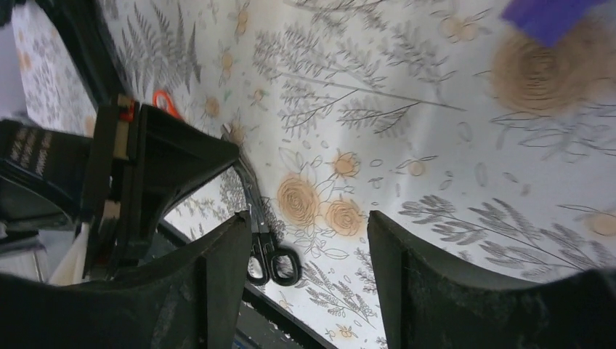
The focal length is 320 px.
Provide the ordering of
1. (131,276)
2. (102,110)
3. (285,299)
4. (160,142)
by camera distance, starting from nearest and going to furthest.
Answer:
1. (131,276)
2. (102,110)
3. (160,142)
4. (285,299)

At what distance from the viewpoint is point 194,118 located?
29.8cm

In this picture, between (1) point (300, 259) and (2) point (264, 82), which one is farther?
(1) point (300, 259)

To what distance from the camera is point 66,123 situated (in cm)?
47.9

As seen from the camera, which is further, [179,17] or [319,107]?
[179,17]

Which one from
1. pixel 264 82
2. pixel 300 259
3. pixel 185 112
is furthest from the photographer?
pixel 185 112

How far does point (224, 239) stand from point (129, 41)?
0.324m

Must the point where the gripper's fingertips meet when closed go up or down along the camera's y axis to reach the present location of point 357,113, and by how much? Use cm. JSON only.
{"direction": "up", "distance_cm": 6.0}

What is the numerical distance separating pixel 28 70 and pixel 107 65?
0.314m

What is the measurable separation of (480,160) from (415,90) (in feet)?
0.170

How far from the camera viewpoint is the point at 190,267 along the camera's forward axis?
0.081 metres

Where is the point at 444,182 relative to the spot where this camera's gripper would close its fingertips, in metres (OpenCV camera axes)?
(0.077, -0.016, 0.031)

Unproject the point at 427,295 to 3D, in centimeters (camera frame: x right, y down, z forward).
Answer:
(2.7, 2.7, 7.3)

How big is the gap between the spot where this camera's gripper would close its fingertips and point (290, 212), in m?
0.106

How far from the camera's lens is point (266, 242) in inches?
10.86

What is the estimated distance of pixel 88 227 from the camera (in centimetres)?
15.5

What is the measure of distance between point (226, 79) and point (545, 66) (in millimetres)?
216

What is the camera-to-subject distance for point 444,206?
0.183 metres

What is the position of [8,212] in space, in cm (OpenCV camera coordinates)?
(-15.3, 1.7, 15.7)

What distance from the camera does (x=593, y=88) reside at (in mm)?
135

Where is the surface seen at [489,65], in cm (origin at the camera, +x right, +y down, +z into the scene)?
(8.9, -5.6, 15.5)

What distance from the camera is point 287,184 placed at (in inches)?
9.83

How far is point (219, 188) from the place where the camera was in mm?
301

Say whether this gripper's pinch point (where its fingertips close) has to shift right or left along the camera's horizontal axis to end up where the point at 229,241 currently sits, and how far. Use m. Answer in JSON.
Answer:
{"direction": "left", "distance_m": 0.027}

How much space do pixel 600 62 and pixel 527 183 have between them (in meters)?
0.059

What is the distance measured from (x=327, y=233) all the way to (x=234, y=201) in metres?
0.102
